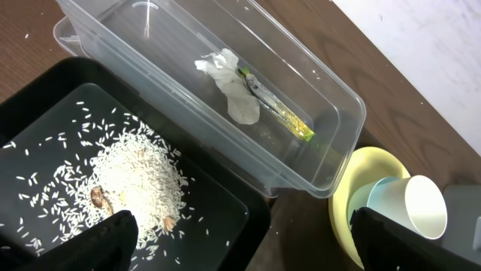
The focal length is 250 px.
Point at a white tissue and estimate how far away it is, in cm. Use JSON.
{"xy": [243, 102], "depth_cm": 30.0}
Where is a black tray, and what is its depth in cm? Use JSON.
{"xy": [39, 112], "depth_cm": 24.2}
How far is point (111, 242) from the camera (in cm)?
8.0
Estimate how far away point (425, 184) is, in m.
0.312
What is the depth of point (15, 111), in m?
0.222
